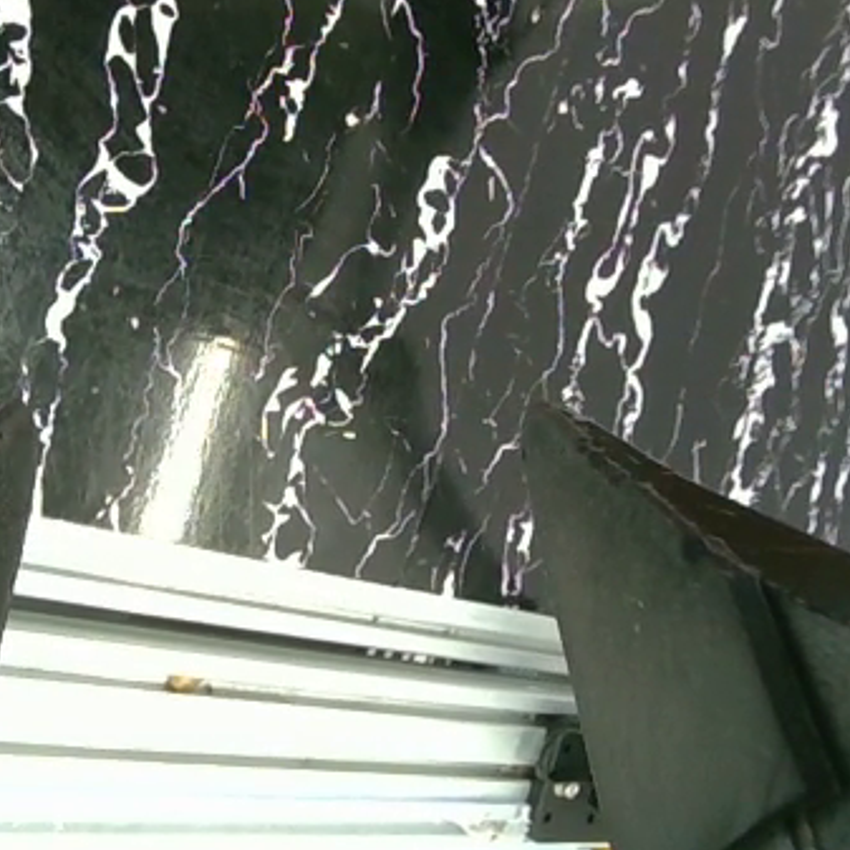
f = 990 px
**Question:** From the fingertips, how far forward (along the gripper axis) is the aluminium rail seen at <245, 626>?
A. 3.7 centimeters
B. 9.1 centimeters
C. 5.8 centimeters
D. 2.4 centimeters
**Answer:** B

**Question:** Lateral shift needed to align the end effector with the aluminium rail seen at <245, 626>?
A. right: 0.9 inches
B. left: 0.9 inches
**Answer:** B

